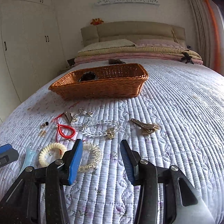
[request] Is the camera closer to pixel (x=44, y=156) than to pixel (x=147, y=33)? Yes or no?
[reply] yes
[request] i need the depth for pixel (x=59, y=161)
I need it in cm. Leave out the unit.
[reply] 7.2
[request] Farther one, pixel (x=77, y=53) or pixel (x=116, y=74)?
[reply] pixel (x=77, y=53)
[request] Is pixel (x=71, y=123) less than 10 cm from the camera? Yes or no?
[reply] no
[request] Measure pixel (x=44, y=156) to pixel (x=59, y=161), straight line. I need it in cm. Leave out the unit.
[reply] 10.9
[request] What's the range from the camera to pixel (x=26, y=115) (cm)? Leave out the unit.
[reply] 27.7
